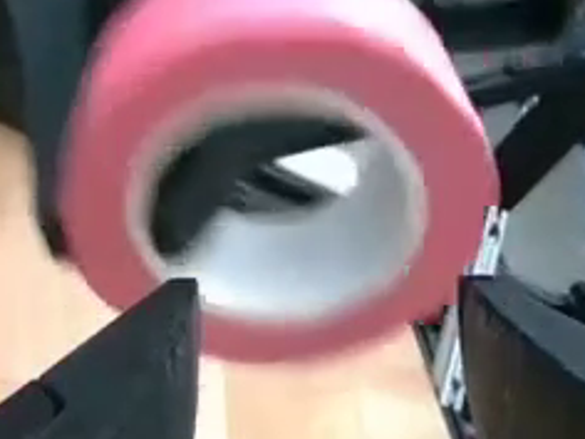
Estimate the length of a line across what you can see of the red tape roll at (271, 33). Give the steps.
True size ≈ 6.0 cm
Edges: (93, 62), (473, 252)
Apparent size = √((473 − 93)² + (252 − 62)²) = 425 px
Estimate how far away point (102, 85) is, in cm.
10.5
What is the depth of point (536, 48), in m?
0.185
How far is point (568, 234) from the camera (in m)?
3.586
